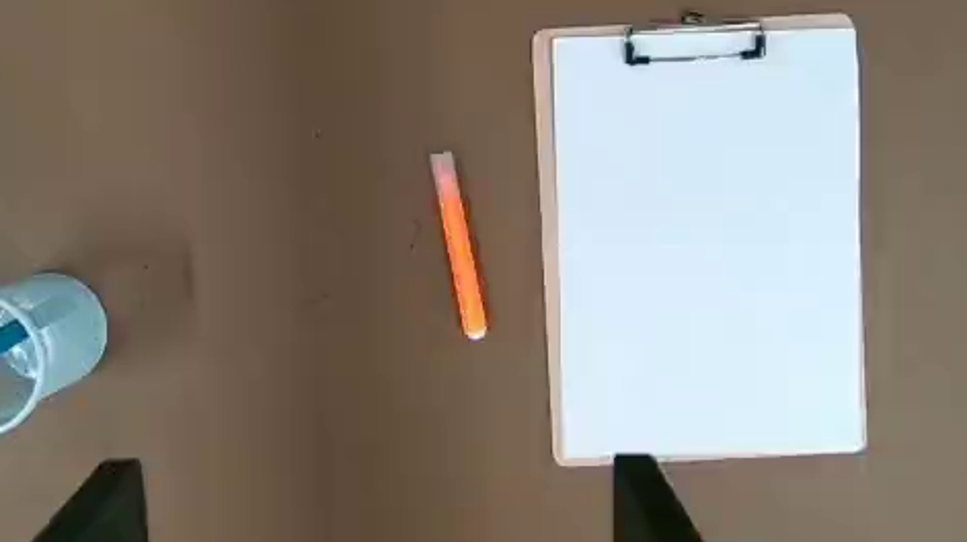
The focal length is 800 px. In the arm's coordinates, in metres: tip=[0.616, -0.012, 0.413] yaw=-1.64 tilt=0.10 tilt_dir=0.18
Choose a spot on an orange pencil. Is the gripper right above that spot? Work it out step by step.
Orange pencil: at (458, 272)
Spot straight below the gripper: (435, 250)
Gap right in the image ≈ 0.016 m
Gap up in the image ≈ -0.014 m
Image right, in the arm's axes = (cos(yaw), sin(yaw)) = (cos(-1.64), sin(-1.64)) = (-0.069, -0.998)
Image up, in the arm's axes = (-sin(yaw), cos(yaw)) = (0.998, -0.069)
Move = gap right × image right + gap up × image up = 0.016 × (-0.069, -0.998) + (-0.014) × (0.998, -0.069) = (-0.015, -0.015) m
Target = tip + move = (0.616, -0.012) + (-0.015, -0.015) = (0.601, -0.027) m
Length of the move = √((-0.015)² + (-0.015)²) = 0.021 m
Lined up (within 0.02 m)? 0.021 ≥ 0.02, so no
